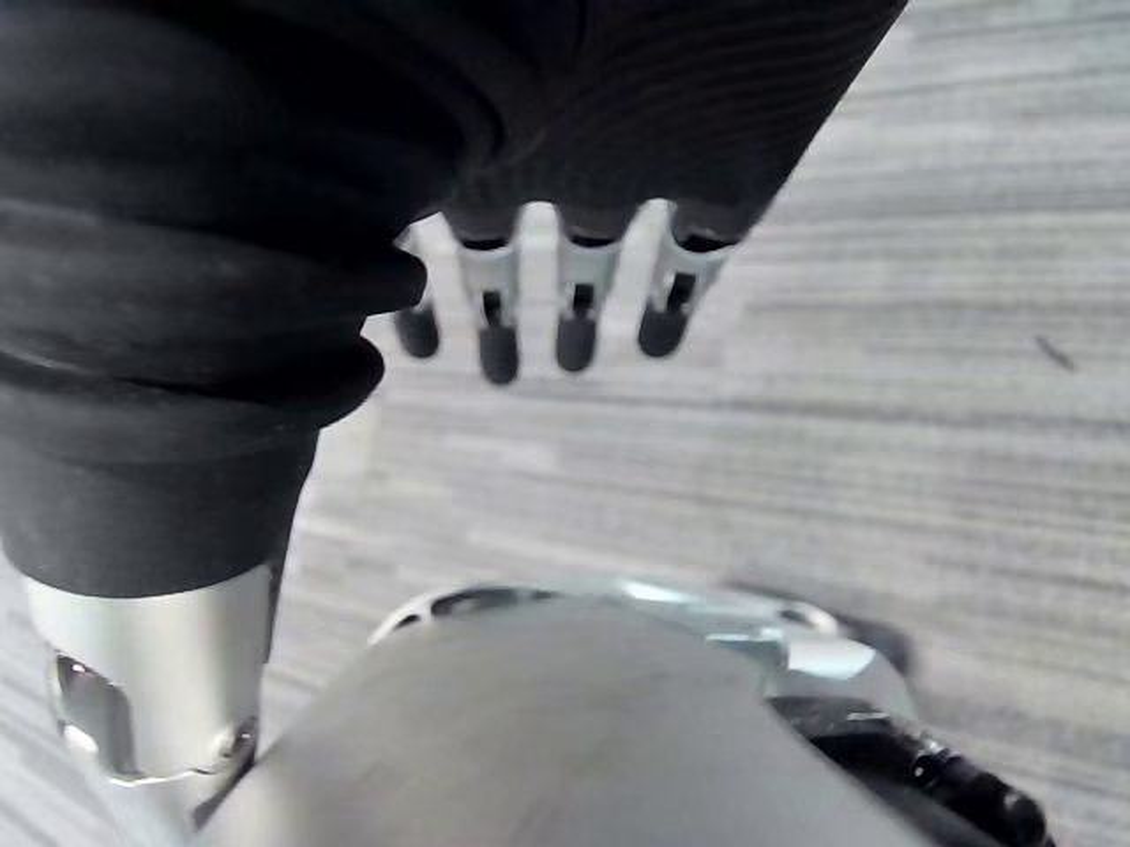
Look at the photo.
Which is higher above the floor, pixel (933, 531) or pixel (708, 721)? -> pixel (708, 721)
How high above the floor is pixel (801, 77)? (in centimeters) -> 51.9 cm
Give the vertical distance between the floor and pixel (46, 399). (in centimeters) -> 55.9 cm
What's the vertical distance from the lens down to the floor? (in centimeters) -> 58.6 cm
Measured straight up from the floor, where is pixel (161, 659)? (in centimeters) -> 53.1 cm
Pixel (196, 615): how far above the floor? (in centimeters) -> 53.3 cm
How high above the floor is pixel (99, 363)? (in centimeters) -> 55.8 cm
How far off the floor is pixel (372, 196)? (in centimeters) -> 54.8 cm
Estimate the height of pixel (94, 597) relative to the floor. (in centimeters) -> 54.3 cm
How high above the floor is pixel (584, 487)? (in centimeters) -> 0.0 cm
